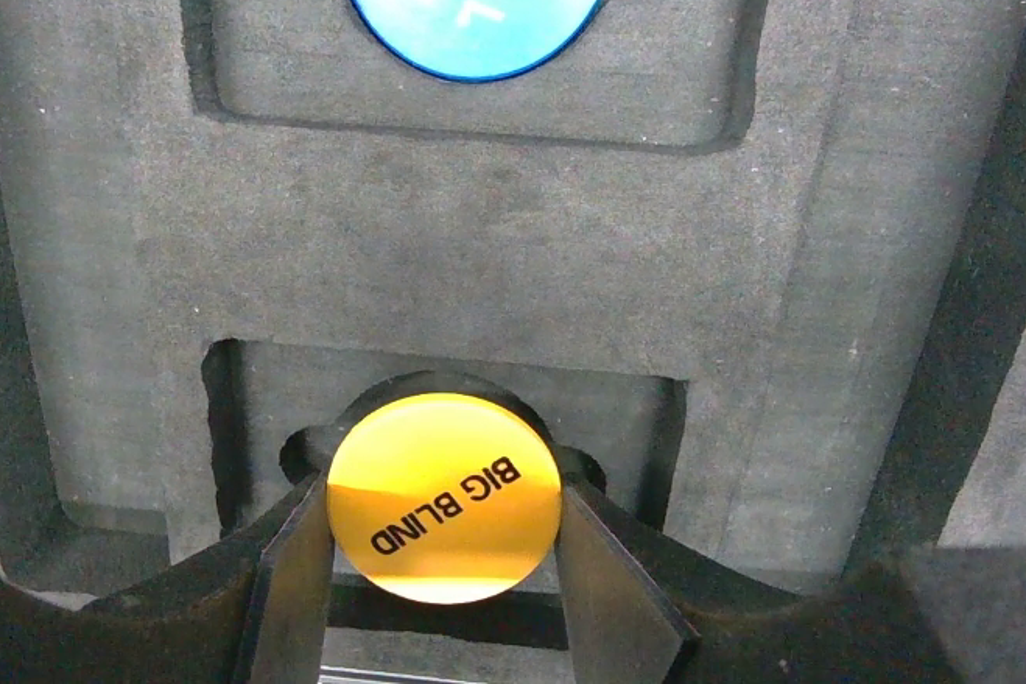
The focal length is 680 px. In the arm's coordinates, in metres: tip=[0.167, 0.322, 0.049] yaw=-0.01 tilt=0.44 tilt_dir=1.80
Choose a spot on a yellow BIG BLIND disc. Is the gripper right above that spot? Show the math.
Yellow BIG BLIND disc: pixel (442, 499)
Spot straight below the gripper: (446, 485)
Offset right in the image ≈ 0.001 m
Offset up in the image ≈ 0.009 m (measured parallel to the ground, though from here the point appears below the landing spot)
Image right, in the arm's axes = (cos(yaw), sin(yaw)) = (cos(-0.01), sin(-0.01)) = (1.000, -0.010)
Image up, in the arm's axes = (-sin(yaw), cos(yaw)) = (0.010, 1.000)
Move = offset right × image right + offset up × image up = 0.001 × (1.000, -0.010) + 0.009 × (0.010, 1.000) = (0.001, 0.009) m
New position = tip + move = (0.167, 0.322) + (0.001, 0.009) = (0.168, 0.331) m
Distance to move = √(0.001² + 0.009²) = 0.009 m
Lined up (within 0.02 m)? 0.009 < 0.02, so yes
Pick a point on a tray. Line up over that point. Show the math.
Tray: pixel (408, 234)
Spot straight below the gripper: (446, 485)
Offset right in the image ≈ -0.005 m
Offset up in the image ≈ 0.057 m
Image right, in the arm's axes = (cos(yaw), sin(yaw)) = (cos(-0.01), sin(-0.01)) = (1.000, -0.010)
Image up, in the arm's axes = (-sin(yaw), cos(yaw)) = (0.010, 1.000)
Move = offset right × image right + offset up × image up = -0.005 × (1.000, -0.010) + 0.057 × (0.010, 1.000) = (-0.004, 0.057) m
New position = tip + move = (0.167, 0.322) + (-0.004, 0.057) = (0.163, 0.379) m
Distance to move = √((-0.004)² + 0.057²) = 0.057 m
Lined up already (within 0.02 m)? 0.057 ≥ 0.02, so no
